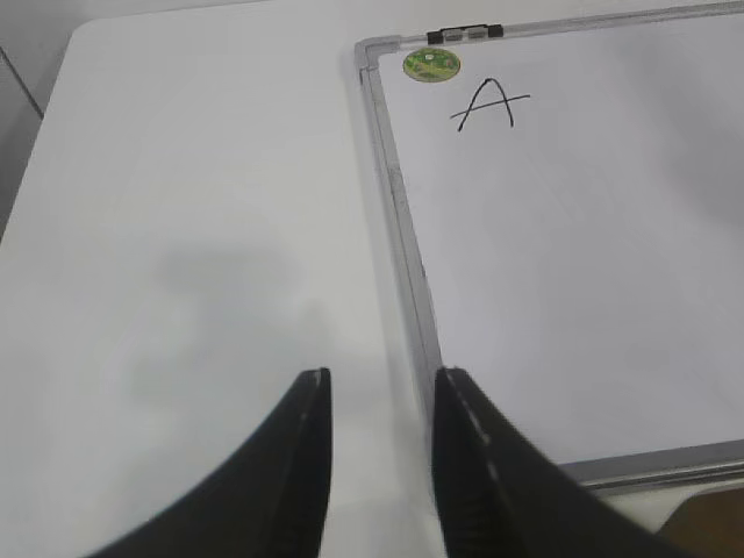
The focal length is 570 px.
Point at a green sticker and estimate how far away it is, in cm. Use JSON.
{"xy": [427, 64], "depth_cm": 57.7}
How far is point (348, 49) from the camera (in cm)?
60.4
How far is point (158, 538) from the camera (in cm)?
6.3
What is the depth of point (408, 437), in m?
0.35
